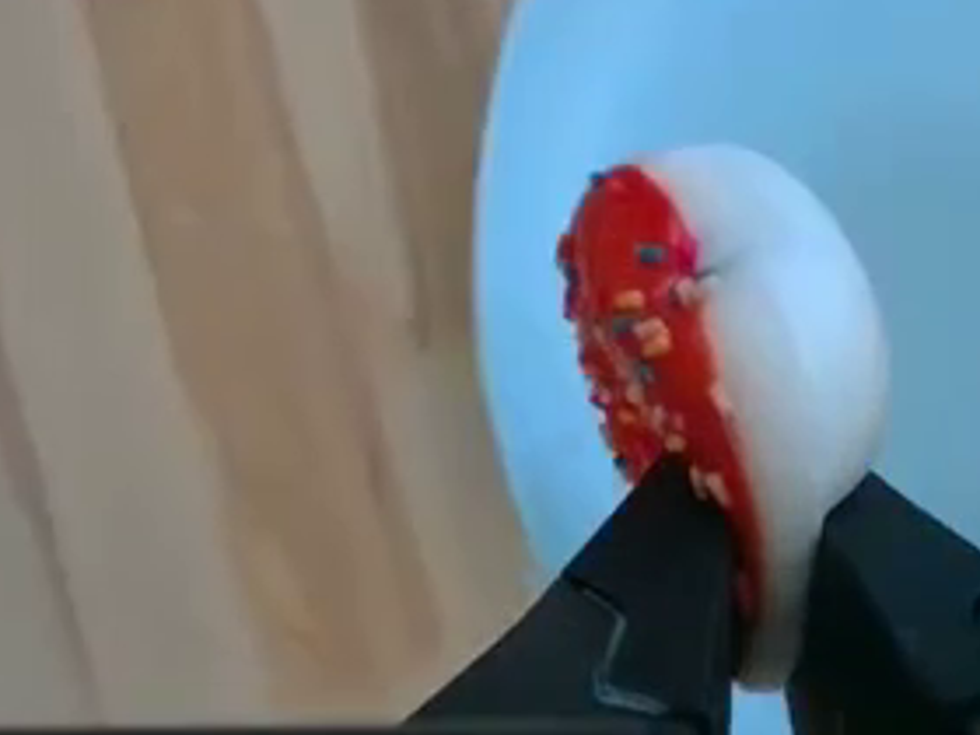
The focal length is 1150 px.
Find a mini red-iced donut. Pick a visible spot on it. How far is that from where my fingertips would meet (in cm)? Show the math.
Where the fingertips would meet: pixel (777, 497), depth ≈ 10.9 cm
Mini red-iced donut: pixel (719, 288), depth ≈ 8.9 cm
Forward = object depth - fingertip depth = 8.9 - 10.9 = -2.0 cm
Right of the fingertips ≈ -0.6 cm
Down from the fingertips ≈ -2.0 cm
Straight-line distance = sqrt(forward^2 + right^2 + down^2) = sqrt((-2.0)^2 + (-0.6)^2 + (-2.0)^2) = 2.9 cm
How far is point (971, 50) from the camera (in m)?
0.150
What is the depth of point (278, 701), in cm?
20.3
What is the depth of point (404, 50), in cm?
19.1
